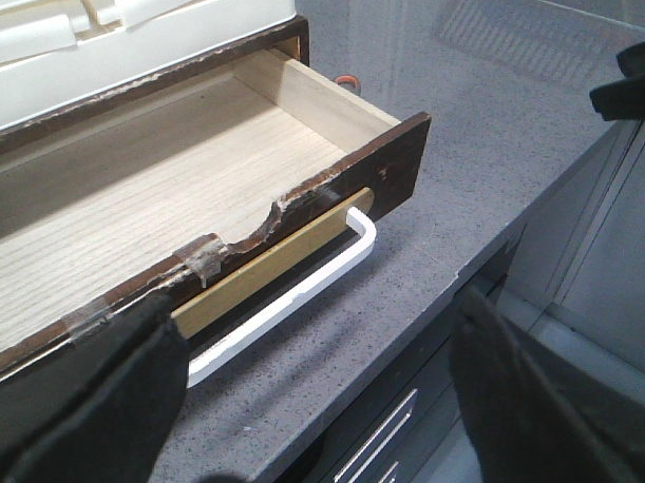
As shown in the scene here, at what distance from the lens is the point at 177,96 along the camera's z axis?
0.471 meters

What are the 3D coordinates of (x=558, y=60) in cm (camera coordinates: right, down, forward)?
(35.0, -26.9, 76.2)

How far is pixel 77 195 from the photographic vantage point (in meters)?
0.389

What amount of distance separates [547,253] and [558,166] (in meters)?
0.631

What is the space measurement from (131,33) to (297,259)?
17.8 cm

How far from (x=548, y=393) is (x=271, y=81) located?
422 millimetres

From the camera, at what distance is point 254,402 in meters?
0.412

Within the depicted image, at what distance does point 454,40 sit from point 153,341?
2.708 feet

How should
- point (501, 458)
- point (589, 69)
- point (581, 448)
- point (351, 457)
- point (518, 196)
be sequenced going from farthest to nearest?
point (589, 69) > point (351, 457) > point (518, 196) > point (501, 458) > point (581, 448)

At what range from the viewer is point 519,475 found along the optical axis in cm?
8.6

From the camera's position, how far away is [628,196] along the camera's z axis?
0.997 m

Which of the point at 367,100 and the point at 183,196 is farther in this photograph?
the point at 367,100

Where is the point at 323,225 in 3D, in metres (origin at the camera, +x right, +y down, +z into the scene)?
(0.001, -0.010, 0.325)

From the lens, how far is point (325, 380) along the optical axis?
42.4 centimetres

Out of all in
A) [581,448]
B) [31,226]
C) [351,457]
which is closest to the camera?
[581,448]

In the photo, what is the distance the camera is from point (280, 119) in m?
0.456

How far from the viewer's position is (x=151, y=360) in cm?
9.3

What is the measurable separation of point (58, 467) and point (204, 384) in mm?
367

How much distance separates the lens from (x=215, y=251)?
0.896 ft

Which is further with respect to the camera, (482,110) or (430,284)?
(482,110)

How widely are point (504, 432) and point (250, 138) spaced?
0.379 meters

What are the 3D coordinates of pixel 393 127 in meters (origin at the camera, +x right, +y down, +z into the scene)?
(0.052, -0.084, 0.375)

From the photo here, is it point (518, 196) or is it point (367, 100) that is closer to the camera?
point (518, 196)
